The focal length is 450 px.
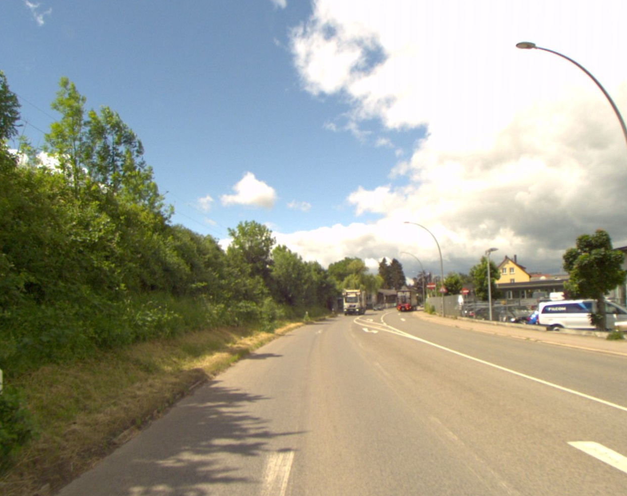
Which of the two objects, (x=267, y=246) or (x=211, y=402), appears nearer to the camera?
(x=211, y=402)

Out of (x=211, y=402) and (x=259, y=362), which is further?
(x=259, y=362)

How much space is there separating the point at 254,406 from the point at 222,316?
1283cm

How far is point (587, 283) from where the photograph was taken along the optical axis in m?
21.2

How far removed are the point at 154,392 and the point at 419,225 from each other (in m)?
41.9

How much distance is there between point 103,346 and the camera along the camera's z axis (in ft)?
30.5

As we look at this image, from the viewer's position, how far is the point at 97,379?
26.2ft

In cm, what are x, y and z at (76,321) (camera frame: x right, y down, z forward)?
(-474, 148, 877)

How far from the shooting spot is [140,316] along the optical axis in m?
10.7

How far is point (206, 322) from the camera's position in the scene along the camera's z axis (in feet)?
53.3

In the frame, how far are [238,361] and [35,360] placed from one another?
6407 millimetres

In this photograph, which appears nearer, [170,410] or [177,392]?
[170,410]

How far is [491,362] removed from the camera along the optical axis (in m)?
11.8

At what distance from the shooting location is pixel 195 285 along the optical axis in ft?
65.5

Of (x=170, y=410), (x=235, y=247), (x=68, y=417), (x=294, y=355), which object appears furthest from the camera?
(x=235, y=247)

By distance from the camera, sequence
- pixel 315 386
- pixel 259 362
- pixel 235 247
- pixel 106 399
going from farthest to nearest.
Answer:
pixel 235 247 → pixel 259 362 → pixel 315 386 → pixel 106 399

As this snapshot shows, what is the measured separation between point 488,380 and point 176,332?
8721 millimetres

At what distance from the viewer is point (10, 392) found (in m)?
6.13

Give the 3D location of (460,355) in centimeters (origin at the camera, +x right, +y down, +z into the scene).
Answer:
(449, 332, 1373)

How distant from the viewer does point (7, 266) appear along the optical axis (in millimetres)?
8055

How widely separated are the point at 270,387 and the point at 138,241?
7918mm

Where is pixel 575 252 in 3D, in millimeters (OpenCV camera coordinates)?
(12632, 334, 22462)

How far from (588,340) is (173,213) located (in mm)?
18137
